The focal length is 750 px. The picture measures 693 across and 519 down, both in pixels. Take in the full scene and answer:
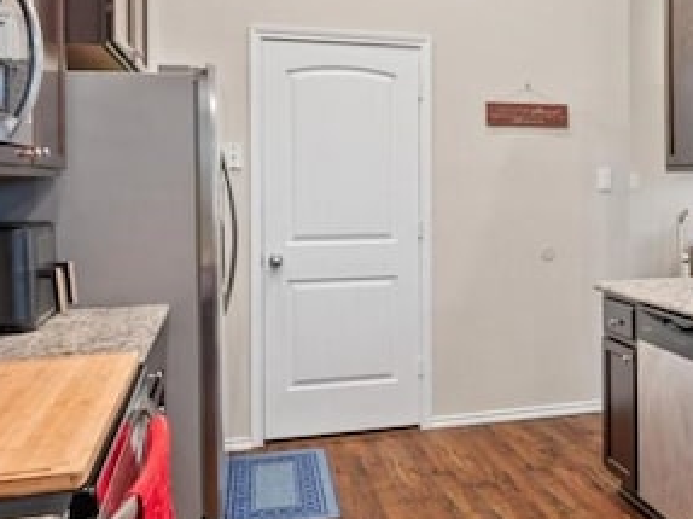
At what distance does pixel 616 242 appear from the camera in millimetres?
4291

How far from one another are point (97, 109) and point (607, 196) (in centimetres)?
281

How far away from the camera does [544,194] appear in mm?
4190

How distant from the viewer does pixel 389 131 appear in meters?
4.02

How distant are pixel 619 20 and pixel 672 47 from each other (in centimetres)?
121

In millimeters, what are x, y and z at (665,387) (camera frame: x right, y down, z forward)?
(1176, 471, 2687)

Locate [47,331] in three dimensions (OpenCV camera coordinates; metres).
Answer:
(-0.89, 0.21, 2.48)

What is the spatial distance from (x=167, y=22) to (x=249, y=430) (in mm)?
2113

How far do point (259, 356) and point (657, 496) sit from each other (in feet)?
6.80

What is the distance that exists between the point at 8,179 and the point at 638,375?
2.44m

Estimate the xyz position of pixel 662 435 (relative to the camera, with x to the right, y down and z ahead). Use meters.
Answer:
(1.17, 0.65, 2.72)

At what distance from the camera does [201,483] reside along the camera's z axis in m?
3.05

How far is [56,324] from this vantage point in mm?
2594

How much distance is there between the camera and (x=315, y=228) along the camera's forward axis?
4032mm

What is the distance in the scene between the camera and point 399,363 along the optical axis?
419 cm

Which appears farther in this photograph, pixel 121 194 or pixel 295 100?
pixel 295 100

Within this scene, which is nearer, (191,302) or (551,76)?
(191,302)

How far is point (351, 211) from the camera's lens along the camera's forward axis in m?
4.05

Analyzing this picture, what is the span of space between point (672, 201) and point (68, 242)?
14.9 ft

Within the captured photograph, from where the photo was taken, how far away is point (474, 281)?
4194mm

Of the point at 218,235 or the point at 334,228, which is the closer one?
the point at 218,235
